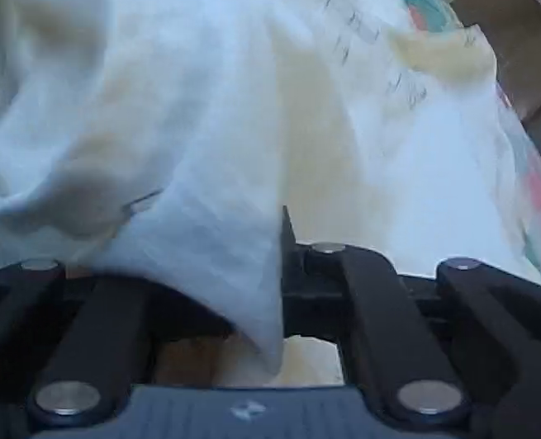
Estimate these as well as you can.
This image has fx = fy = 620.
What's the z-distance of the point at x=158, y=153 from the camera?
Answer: Around 92 mm.
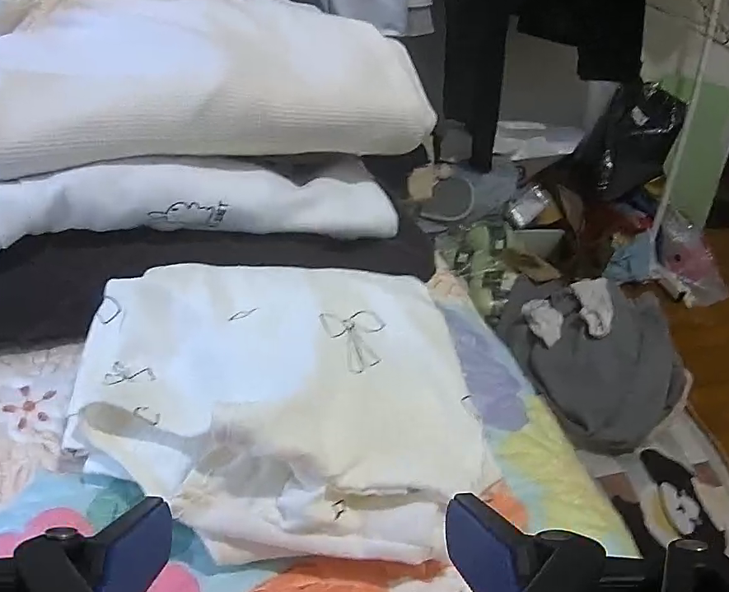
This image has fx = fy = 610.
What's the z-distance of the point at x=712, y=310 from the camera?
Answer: Around 1729 mm.
